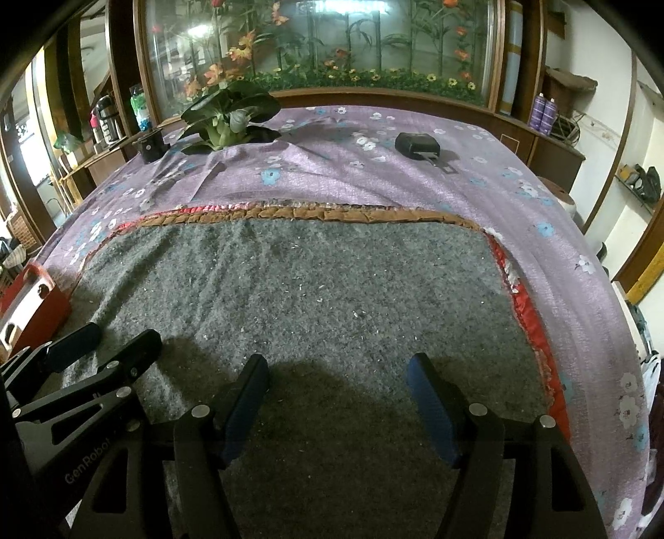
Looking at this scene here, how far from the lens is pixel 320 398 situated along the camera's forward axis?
0.111 m

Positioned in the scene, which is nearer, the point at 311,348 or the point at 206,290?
the point at 311,348

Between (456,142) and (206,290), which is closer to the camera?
(206,290)

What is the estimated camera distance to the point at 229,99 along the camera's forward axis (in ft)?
0.851

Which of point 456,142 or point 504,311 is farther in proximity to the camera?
point 456,142

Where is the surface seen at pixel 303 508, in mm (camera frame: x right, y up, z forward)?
(-13, -90, 79)

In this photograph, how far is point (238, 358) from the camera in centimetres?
12.4

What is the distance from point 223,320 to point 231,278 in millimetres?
31

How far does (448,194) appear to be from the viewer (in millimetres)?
220

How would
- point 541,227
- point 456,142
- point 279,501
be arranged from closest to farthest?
point 279,501, point 541,227, point 456,142

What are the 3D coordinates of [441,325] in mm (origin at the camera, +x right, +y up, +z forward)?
(59, -17, 132)

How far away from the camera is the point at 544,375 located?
10.5cm

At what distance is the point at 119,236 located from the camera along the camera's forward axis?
19.1cm

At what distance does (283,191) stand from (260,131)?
0.681ft

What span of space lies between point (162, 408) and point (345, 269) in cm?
13.5

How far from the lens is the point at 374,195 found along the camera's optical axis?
0.206 meters

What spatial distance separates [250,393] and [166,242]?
0.164 m

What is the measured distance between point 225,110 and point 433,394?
404mm

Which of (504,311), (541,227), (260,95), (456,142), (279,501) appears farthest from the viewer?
(456,142)

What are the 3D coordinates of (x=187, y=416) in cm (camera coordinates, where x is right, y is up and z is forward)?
(-4.8, -3.9, 6.6)

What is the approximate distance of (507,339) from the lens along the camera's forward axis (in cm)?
12.2

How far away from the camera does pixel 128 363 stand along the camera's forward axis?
0.092 m

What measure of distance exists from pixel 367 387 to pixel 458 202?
0.636ft
